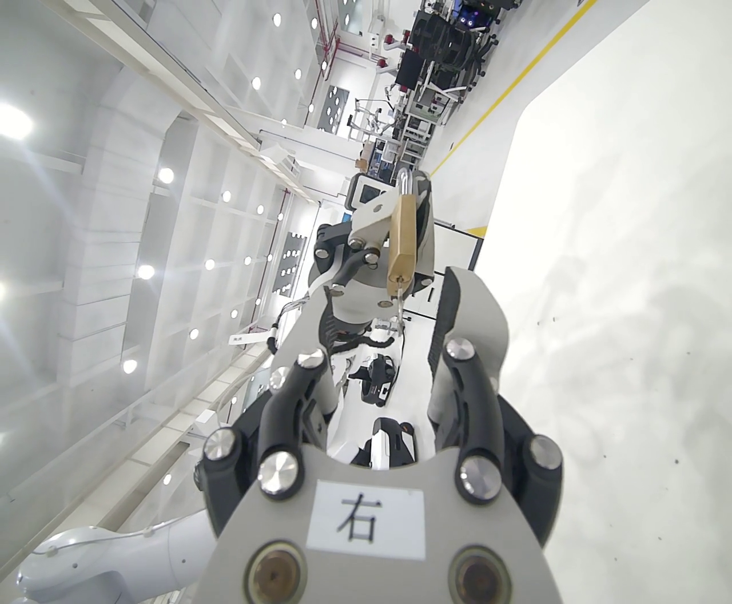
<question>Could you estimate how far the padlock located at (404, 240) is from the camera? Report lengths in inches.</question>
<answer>Approx. 4.9 in.</answer>
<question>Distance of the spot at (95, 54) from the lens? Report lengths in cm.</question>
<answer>Approx. 206.4 cm.</answer>
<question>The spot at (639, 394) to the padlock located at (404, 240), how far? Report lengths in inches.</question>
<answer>Approx. 8.1 in.</answer>
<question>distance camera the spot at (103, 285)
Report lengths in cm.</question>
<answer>Approx. 285.9 cm.</answer>
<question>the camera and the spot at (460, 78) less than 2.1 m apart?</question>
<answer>No.</answer>
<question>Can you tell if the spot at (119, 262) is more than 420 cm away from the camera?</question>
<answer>No.</answer>
